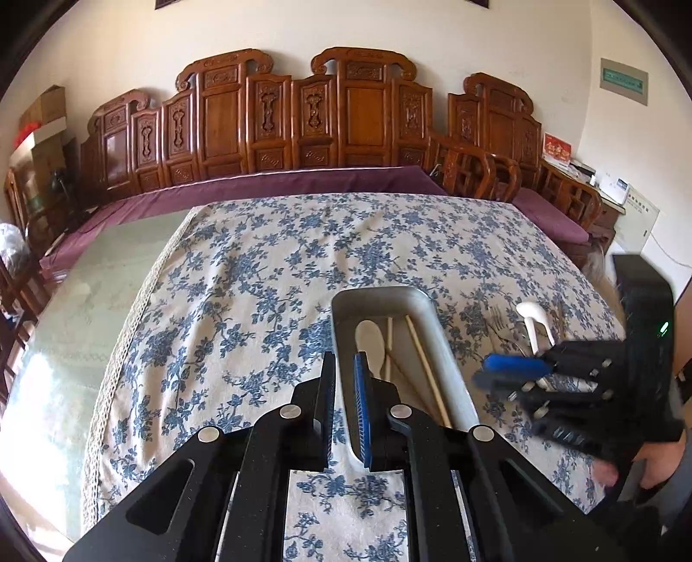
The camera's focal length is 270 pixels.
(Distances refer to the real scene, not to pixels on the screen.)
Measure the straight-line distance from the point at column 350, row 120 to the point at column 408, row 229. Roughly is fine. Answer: Roughly 35 inches in a straight line.
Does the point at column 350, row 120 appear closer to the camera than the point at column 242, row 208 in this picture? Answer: No
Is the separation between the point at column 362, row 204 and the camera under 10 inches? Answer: No
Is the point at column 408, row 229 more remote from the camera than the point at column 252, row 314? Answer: Yes
